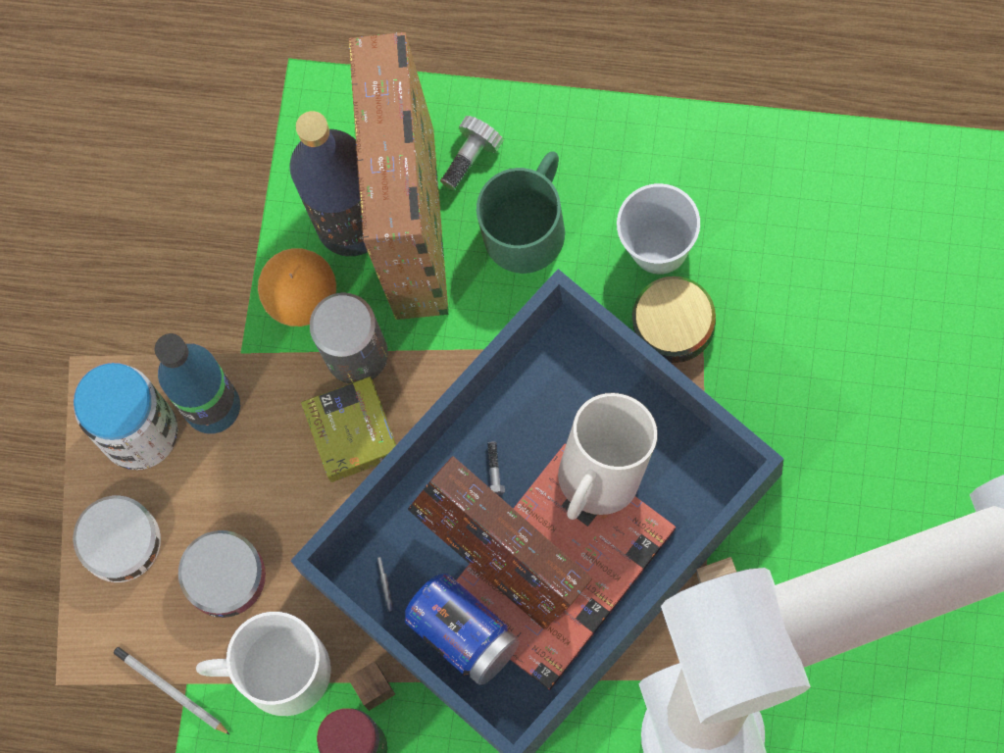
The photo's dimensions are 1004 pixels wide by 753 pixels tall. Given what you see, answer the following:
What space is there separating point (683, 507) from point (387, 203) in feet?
1.500

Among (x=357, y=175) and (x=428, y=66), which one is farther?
(x=428, y=66)

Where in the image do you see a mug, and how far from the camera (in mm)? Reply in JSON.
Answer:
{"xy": [606, 454], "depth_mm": 2827}

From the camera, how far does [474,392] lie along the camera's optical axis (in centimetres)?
284.2

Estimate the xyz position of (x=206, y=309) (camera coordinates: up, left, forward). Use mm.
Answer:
(92, 406, 3818)

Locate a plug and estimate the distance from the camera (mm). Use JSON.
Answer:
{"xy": [385, 587], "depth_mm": 2815}

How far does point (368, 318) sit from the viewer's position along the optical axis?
109.11 inches

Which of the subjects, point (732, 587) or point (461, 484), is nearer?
point (732, 587)

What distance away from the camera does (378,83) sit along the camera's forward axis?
2663mm

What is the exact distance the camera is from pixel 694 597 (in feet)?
7.270

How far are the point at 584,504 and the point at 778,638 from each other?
22.99 inches

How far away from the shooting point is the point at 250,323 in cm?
290.7

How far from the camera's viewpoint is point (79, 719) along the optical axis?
3689mm

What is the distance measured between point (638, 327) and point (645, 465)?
17.1 cm

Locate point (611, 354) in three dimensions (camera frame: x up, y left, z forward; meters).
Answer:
(0.023, -0.113, 2.867)

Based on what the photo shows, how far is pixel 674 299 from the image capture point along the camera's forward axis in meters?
2.843

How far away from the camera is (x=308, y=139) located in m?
2.633

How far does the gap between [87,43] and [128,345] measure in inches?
17.68

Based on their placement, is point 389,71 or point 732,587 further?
point 389,71
